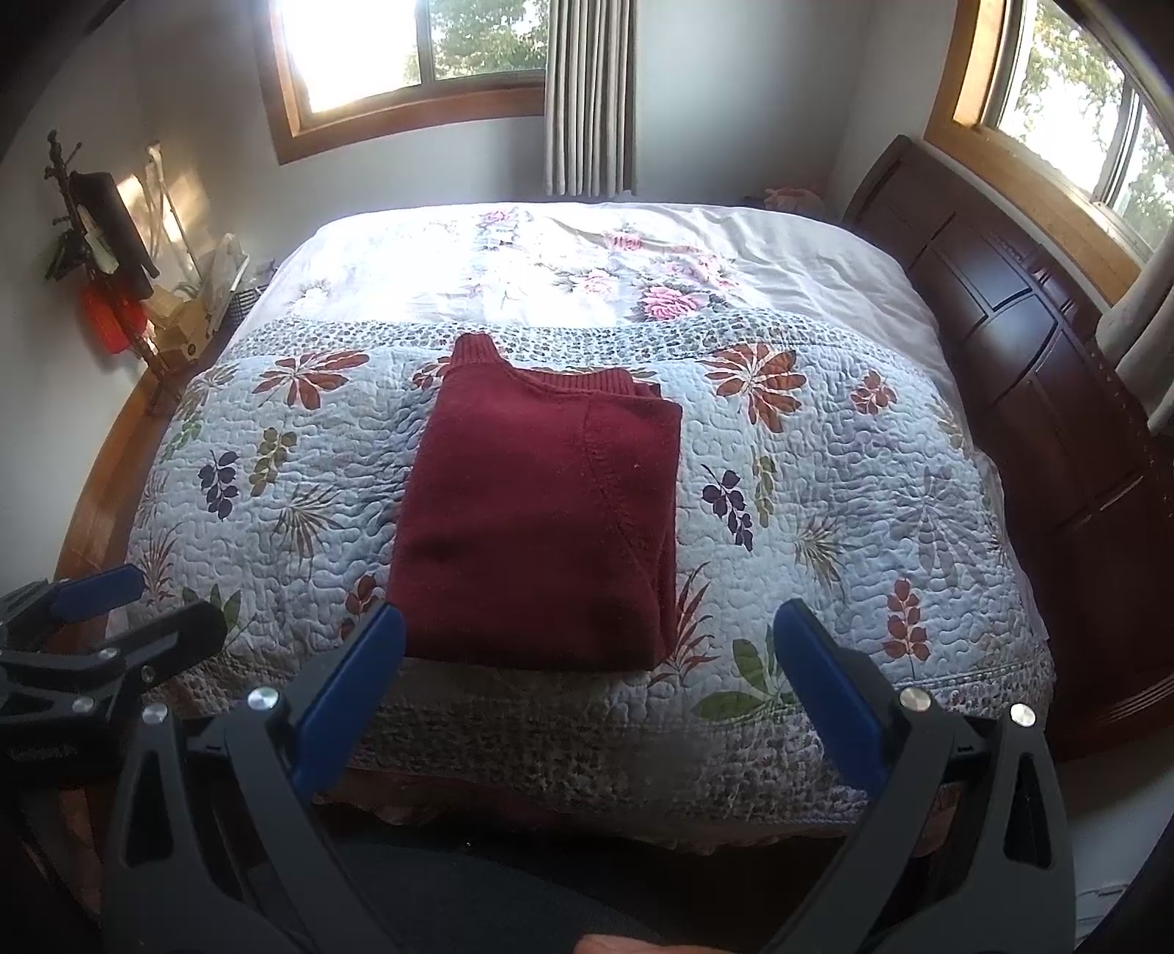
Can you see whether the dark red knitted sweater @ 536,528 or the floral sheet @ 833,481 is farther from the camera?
the floral sheet
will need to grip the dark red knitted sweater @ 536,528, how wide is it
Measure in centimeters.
23.0 centimeters
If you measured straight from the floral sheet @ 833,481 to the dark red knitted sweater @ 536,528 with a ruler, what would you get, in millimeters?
407 millimeters
